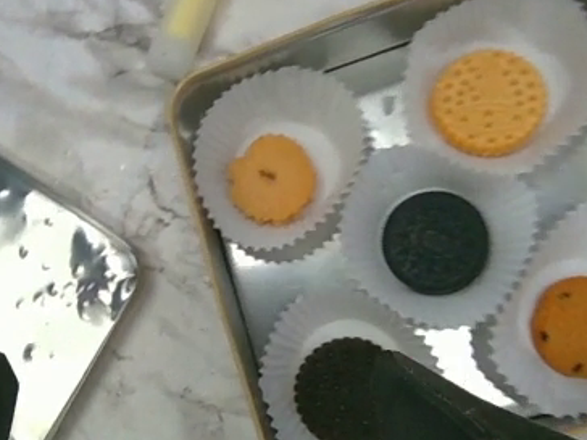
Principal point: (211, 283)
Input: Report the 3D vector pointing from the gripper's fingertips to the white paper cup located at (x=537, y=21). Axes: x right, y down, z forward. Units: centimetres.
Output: 14.8, -13.3, 12.3
